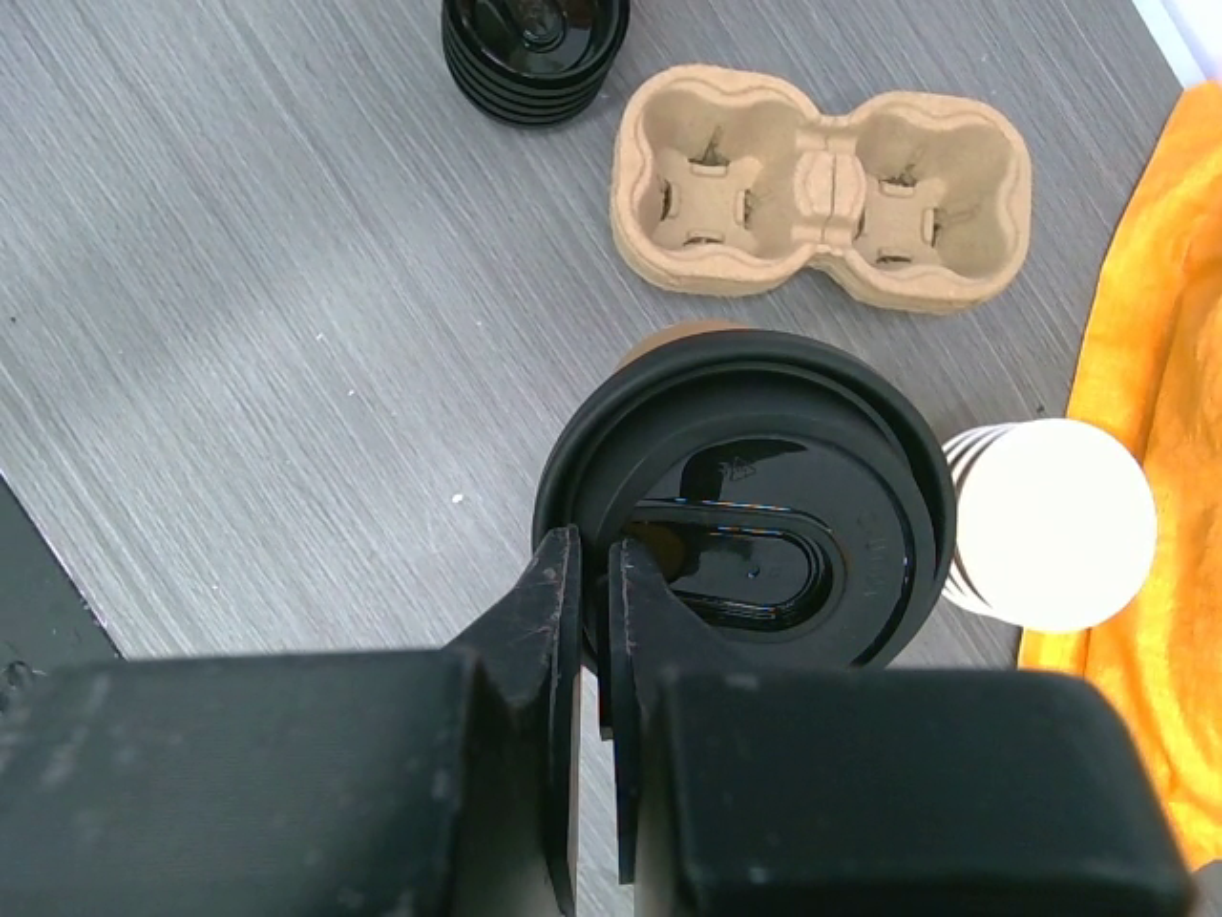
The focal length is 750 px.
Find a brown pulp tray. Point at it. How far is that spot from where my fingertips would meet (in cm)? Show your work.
Where the fingertips would meet: at (599, 548), depth ≈ 14.9 cm
Brown pulp tray: at (745, 186), depth ≈ 40.6 cm
Forward = object depth − fingertip depth = 40.6 − 14.9 = 25.7 cm
Right of the fingertips ≈ 7.4 cm
Down from the fingertips ≈ -16.6 cm
Total distance = √(forward² + right² + down²) = √(25.7² + 7.4² + (-16.6)²) = 31.5 cm
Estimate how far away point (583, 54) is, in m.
0.374
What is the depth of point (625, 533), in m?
0.146
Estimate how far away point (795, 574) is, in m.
0.150
